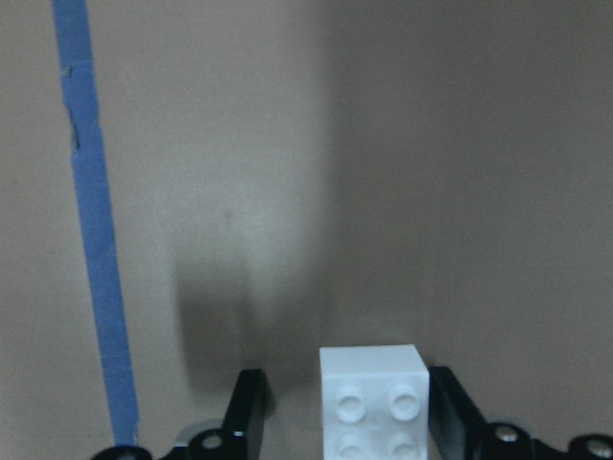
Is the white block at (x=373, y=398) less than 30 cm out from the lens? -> Yes
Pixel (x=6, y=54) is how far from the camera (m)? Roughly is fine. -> 0.13 m
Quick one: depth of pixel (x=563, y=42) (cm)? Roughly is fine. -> 13 cm
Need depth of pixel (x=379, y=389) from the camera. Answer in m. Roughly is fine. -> 0.14 m
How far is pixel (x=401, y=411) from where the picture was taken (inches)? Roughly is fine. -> 5 in
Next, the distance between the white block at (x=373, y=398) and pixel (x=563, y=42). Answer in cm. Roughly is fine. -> 12 cm
